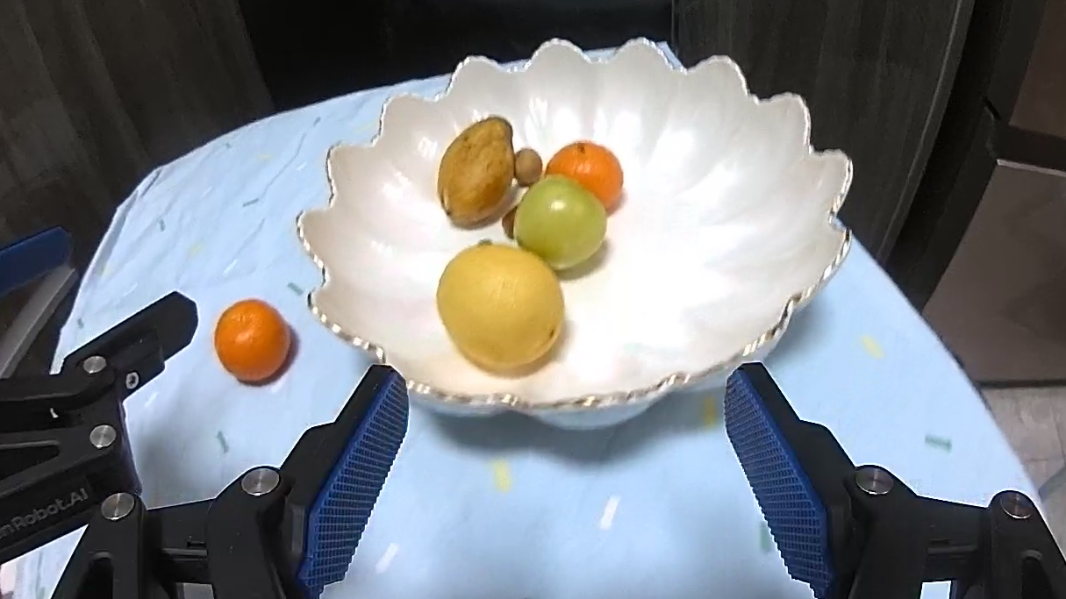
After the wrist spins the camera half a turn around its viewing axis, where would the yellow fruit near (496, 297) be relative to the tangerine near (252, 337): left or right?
Left
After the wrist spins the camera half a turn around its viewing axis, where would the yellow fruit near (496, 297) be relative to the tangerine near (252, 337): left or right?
Left
